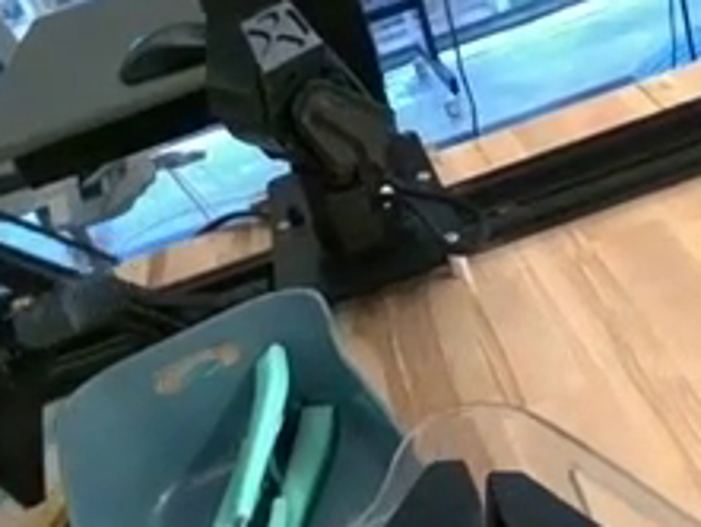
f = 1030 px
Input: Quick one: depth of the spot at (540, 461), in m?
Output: about 0.468 meters
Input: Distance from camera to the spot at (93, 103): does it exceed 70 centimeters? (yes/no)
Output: yes
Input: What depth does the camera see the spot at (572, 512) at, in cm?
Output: about 8.9 centimeters
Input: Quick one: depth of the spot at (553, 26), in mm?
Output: about 3521 millimeters
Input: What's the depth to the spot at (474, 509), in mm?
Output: about 89 millimeters
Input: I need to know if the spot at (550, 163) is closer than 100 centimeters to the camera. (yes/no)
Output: yes
